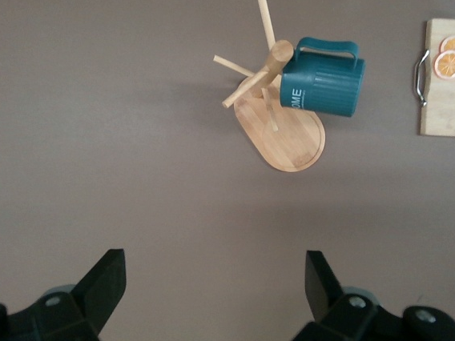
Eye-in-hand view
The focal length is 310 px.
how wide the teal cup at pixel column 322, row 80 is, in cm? about 9.6 cm
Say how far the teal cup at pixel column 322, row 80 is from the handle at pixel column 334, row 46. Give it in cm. about 4.1 cm
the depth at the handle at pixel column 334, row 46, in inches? about 14.7 in
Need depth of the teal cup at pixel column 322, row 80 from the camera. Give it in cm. about 38.5 cm
